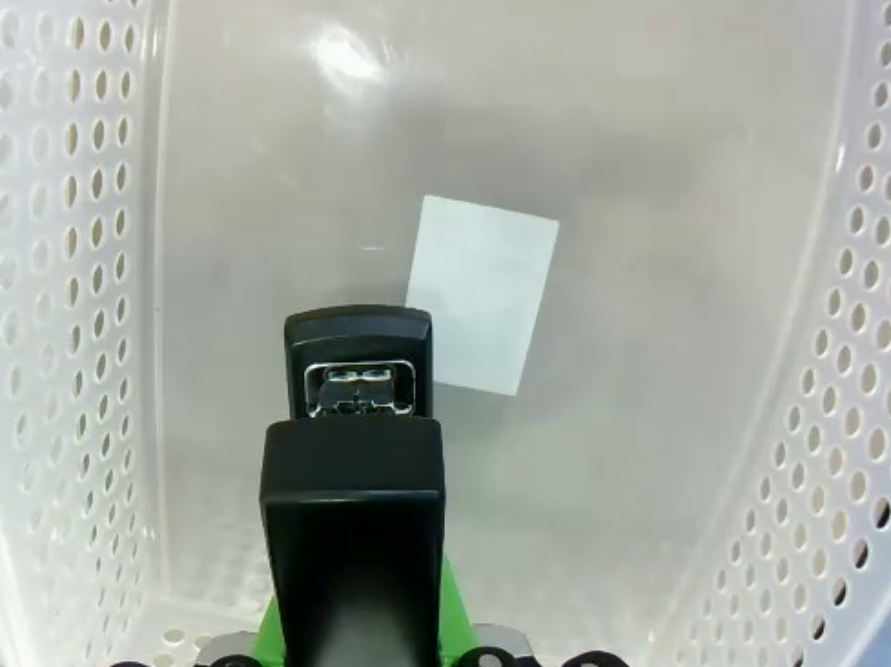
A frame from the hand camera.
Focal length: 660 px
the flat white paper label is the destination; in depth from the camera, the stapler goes farther
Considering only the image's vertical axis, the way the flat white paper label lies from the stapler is up.
